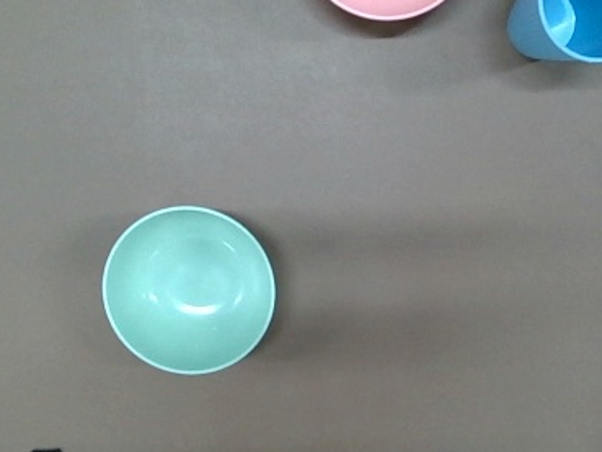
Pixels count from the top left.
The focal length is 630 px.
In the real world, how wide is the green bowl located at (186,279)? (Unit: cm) 13.7 cm
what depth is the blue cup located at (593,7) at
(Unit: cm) 47.7 cm
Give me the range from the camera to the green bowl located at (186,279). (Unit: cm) 53.9 cm
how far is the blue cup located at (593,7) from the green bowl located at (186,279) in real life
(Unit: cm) 38.8 cm
